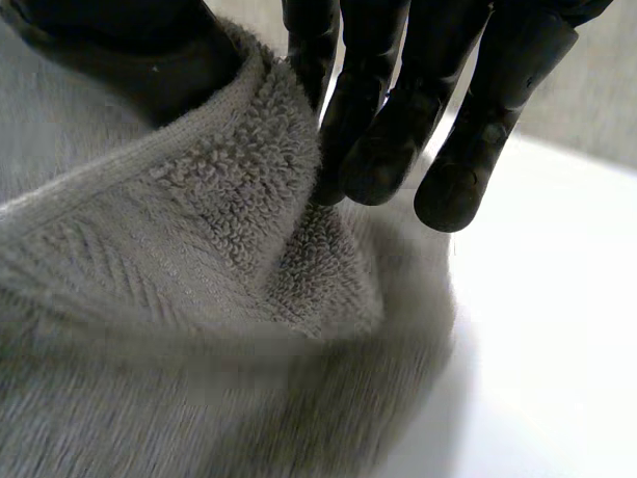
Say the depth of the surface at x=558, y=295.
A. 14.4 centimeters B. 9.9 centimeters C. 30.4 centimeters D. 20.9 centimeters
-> C
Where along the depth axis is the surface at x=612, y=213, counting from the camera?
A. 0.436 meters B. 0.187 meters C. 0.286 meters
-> A
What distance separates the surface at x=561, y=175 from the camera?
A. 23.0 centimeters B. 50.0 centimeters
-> B
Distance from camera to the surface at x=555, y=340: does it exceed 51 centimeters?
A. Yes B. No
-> B
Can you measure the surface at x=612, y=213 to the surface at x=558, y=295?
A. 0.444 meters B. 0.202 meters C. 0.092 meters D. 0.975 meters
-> B
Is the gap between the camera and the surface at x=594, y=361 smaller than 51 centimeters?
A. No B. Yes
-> B
